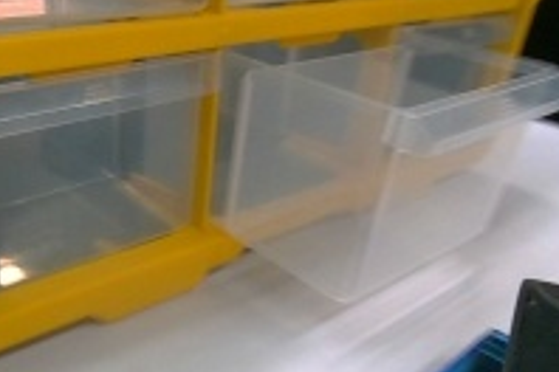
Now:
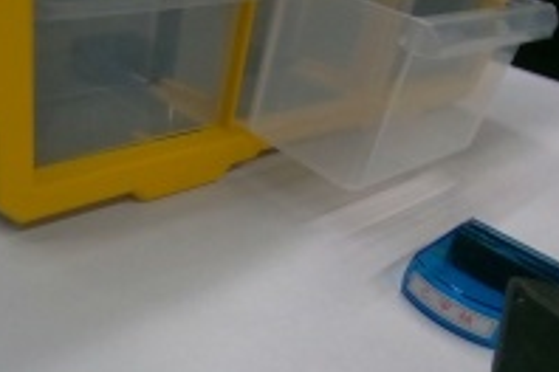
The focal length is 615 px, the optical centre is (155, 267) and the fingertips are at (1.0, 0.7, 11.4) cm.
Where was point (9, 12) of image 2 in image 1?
out of view
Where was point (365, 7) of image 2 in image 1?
[341, 97]
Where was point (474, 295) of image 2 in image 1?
out of view
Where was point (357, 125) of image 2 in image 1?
[355, 209]
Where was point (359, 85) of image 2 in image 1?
[358, 163]
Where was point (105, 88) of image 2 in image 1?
[71, 188]
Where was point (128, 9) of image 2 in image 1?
[56, 122]
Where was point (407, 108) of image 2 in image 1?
[412, 184]
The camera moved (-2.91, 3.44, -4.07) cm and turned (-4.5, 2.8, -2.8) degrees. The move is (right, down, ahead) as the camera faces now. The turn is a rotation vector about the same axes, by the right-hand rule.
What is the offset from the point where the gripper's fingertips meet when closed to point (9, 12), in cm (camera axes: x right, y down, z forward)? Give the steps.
Match in image 1: out of view, so can't triangulate
Depth ≈ 20.8 cm
Right of the camera = (x - centre x) * depth / focal length = (9 - 155) * 20.8 / 615 = -4.9 cm
Down from the camera = (y - centre y) * depth / focal length = (12 - 267) * 20.8 / 615 = -8.6 cm
From the fingertips = (right, down, depth) - fingertips = (-4.9, -8.6, 20.8) - (1.0, 0.7, 11.4) = (-5.9, -9.3, 9.4) cm
Would the fingertips close on that exact spot? no
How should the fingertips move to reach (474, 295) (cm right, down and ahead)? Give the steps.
Match in image 1: out of view, so can't triangulate
Depth ≈ 24.1 cm
Right of the camera = (x - centre x) * depth / focal length = (474 - 155) * 24.1 / 615 = 12.5 cm
Down from the camera = (y - centre y) * depth / focal length = (295 - 267) * 24.1 / 615 = 1.1 cm
From the fingertips = (right, down, depth) - fingertips = (12.5, 1.1, 24.1) - (1.0, 0.7, 11.4) = (11.5, 0.4, 12.7) cm
Would the fingertips close on that exact spot? no
